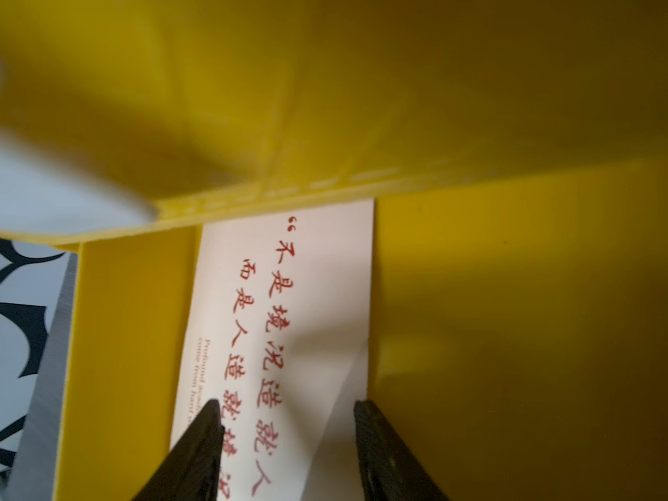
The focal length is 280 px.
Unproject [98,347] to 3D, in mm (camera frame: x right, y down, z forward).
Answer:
(-112, 43, 118)

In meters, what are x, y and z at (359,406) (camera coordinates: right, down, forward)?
(0.008, 0.048, 0.094)

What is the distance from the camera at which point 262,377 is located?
0.125 m

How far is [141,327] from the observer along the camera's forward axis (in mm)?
140

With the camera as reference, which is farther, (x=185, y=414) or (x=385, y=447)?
(x=185, y=414)

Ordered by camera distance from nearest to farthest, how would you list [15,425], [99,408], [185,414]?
1. [99,408]
2. [185,414]
3. [15,425]

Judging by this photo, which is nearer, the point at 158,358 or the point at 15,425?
the point at 158,358

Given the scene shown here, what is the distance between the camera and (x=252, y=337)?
13.0 centimetres

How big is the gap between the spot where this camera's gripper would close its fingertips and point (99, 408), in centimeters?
10.3

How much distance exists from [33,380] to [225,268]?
584 millimetres

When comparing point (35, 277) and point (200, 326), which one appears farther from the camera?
point (35, 277)

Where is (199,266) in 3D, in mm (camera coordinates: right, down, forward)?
(-78, 9, 152)

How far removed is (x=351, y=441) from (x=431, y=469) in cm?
2.9

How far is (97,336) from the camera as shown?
118 millimetres

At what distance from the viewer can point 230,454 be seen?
11.6cm

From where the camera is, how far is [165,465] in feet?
0.199

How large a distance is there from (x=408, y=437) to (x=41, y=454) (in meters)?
0.515

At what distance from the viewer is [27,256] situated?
0.414 m

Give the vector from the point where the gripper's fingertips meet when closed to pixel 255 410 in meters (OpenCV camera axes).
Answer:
(-0.023, 0.015, 0.028)

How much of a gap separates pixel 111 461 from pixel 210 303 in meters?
0.085

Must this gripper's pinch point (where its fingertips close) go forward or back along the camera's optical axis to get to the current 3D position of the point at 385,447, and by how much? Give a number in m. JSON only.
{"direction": "back", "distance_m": 0.022}

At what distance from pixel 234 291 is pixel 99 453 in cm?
9.5

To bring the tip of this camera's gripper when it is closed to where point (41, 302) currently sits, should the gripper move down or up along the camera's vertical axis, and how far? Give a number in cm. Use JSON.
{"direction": "down", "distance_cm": 3.4}

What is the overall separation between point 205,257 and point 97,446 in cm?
9.7

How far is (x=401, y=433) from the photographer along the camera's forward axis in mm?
115

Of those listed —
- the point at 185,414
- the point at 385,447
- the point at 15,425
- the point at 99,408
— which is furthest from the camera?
the point at 15,425

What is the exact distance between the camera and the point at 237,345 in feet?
0.436
